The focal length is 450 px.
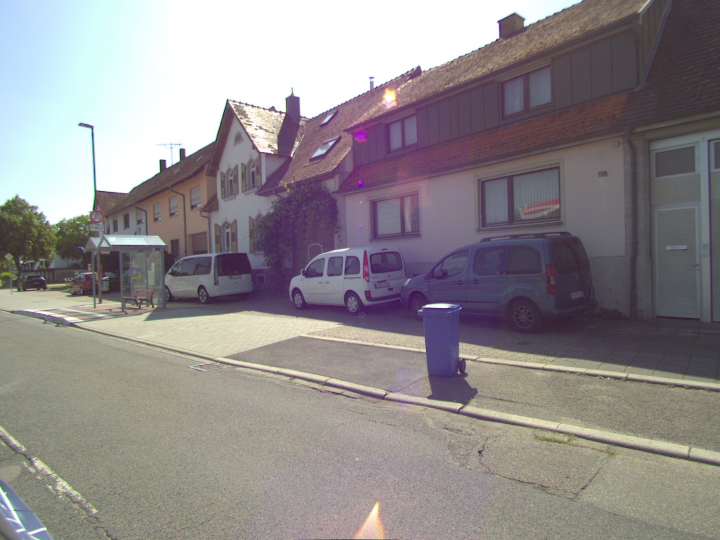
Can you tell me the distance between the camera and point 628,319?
8863 millimetres

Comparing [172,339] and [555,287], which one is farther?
[172,339]

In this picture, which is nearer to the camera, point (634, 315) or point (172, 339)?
point (634, 315)

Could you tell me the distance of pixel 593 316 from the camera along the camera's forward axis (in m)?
9.45

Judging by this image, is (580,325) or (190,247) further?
(190,247)

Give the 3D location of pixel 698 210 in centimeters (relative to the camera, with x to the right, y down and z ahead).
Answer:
(648, -111, 864)

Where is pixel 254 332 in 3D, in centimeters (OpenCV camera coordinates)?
(-232, 134, 990)

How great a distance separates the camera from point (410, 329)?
937 centimetres

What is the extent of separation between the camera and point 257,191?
20.3 m

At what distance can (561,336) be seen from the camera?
769cm

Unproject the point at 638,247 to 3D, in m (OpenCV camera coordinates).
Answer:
(5.59, -0.44, 9.04)

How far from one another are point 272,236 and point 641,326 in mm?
14358

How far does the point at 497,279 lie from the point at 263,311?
7.69m

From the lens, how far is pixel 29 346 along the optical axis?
31.0ft

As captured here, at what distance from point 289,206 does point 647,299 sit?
12623 mm

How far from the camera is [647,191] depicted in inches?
359

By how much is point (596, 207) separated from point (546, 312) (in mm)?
3058

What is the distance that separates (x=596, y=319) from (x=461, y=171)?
516 centimetres

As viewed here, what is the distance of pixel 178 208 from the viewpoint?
96.6 feet

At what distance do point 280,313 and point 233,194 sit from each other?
12313mm

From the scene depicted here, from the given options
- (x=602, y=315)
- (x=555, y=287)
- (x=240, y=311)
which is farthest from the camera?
(x=240, y=311)

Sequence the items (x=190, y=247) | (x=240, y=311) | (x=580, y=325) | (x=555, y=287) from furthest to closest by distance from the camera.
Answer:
(x=190, y=247), (x=240, y=311), (x=580, y=325), (x=555, y=287)

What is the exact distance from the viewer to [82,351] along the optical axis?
29.2ft
